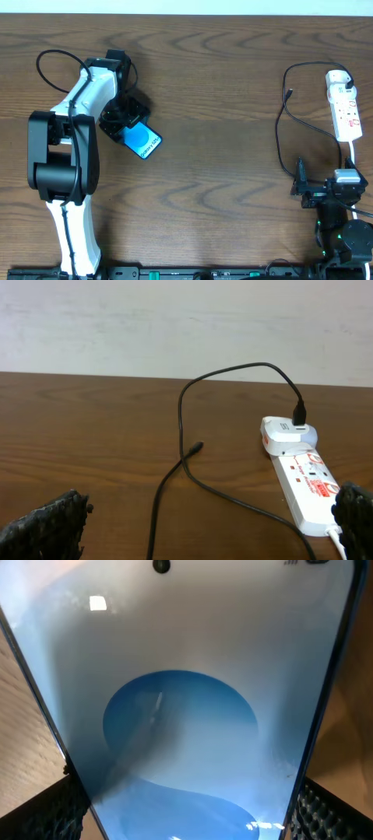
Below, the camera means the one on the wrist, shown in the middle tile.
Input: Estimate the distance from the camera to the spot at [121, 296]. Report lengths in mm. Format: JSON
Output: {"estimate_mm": 529}
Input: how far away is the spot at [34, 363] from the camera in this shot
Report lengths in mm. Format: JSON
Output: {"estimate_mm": 617}
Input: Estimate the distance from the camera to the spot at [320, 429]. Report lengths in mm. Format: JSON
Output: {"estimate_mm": 436}
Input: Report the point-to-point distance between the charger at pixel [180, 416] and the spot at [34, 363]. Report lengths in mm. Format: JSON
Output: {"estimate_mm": 403}
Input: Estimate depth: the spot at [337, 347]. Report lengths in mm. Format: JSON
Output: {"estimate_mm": 555}
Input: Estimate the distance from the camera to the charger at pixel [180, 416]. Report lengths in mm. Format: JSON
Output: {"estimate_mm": 461}
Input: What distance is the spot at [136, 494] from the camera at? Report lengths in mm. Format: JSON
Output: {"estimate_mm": 311}
